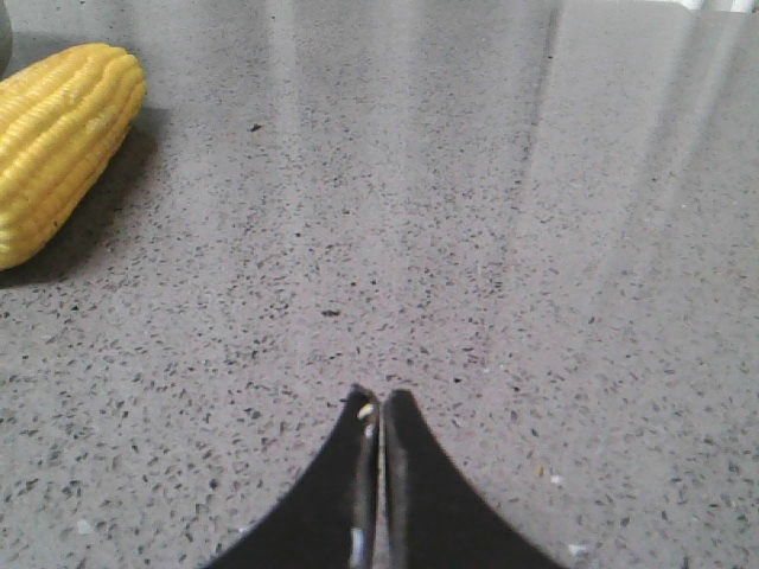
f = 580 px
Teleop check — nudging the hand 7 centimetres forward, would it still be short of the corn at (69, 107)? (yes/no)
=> Yes
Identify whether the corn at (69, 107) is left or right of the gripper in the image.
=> Left
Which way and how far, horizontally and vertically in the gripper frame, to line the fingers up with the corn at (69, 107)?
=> Left 12.3 centimetres / up 5.1 centimetres
